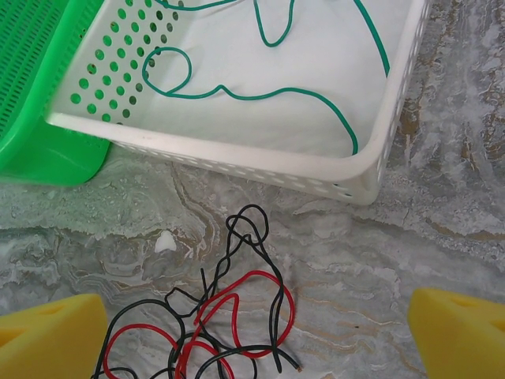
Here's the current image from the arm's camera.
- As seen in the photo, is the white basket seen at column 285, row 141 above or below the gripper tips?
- above
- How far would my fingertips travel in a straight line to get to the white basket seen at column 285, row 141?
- 15.8 centimeters
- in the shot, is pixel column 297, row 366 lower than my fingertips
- yes
